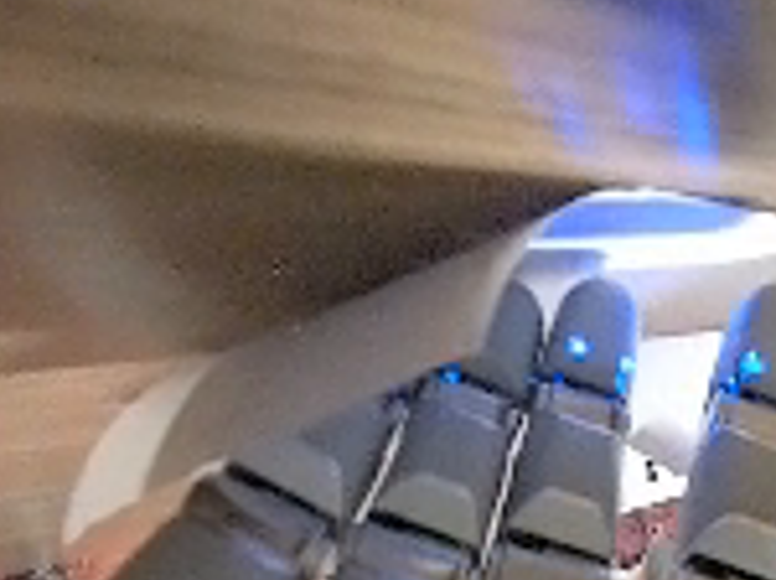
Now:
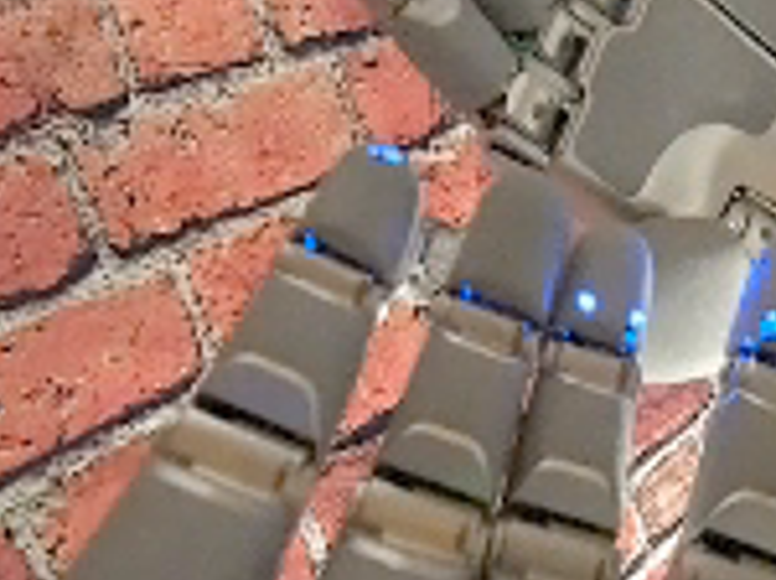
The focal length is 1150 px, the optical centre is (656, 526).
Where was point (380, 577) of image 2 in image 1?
moved
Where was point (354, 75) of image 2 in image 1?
out of view
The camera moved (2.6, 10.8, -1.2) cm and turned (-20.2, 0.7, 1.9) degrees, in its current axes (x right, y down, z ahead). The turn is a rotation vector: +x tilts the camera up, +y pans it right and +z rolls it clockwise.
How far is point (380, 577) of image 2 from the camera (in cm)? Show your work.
Same point in image 1: it moved, so can't triangulate
Depth ≈ 11.0 cm
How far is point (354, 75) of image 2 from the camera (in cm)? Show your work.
Same point in image 1: out of view, so can't triangulate
Depth ≈ 72.4 cm
